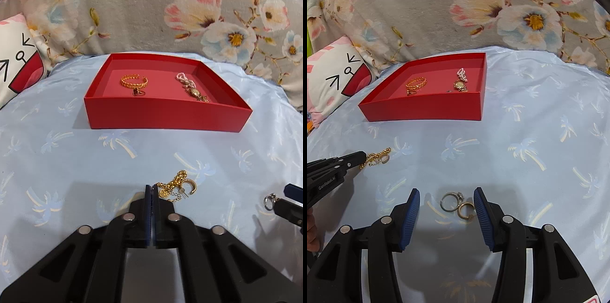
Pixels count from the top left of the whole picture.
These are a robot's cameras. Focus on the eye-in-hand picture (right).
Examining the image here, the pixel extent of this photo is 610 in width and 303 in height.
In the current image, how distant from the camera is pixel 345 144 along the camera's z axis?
9.24 inches

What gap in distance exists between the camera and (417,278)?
0.090m

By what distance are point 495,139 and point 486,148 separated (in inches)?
0.76

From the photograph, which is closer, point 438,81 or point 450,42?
point 438,81

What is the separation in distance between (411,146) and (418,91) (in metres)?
0.182

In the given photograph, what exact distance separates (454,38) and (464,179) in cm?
48.7

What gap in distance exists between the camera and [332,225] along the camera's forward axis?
0.123m

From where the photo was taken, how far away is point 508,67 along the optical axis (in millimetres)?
322

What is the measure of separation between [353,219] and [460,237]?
0.442 ft

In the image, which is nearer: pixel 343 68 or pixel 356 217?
pixel 356 217

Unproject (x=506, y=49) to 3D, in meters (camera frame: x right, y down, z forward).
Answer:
(0.171, -0.343, 0.379)

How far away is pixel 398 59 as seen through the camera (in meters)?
0.492

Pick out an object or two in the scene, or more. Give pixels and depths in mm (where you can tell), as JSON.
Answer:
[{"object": "blue palm-print cloth", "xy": [539, 116], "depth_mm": 204}, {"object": "gold hoop earring", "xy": [465, 210]}, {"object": "silver ring", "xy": [449, 201]}]

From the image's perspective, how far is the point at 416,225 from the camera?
0.415ft

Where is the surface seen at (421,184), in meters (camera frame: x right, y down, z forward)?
(-0.041, 0.038, 0.157)

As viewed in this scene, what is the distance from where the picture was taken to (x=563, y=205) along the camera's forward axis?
0.380 ft

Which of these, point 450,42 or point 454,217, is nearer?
point 454,217

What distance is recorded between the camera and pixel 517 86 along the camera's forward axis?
26.9cm
